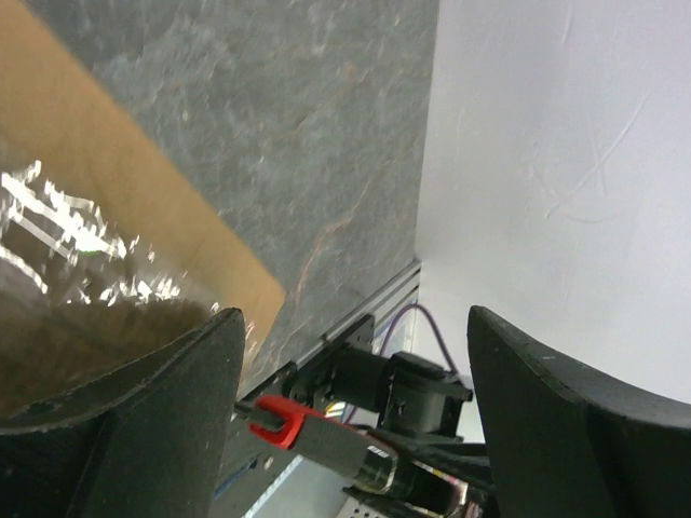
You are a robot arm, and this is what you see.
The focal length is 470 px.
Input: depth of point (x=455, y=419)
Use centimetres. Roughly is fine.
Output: 46 centimetres
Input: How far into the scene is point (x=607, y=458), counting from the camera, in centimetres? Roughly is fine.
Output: 6 centimetres
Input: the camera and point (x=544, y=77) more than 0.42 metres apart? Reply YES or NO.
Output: YES
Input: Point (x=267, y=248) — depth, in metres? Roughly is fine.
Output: 0.38 metres
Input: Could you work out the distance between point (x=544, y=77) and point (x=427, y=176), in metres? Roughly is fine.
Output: 0.21 metres
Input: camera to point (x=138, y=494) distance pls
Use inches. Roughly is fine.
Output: 3 inches
